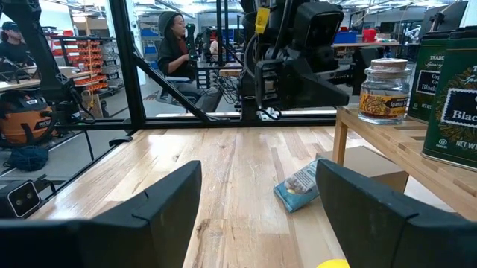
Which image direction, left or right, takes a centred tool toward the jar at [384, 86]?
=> right
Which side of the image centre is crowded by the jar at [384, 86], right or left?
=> right
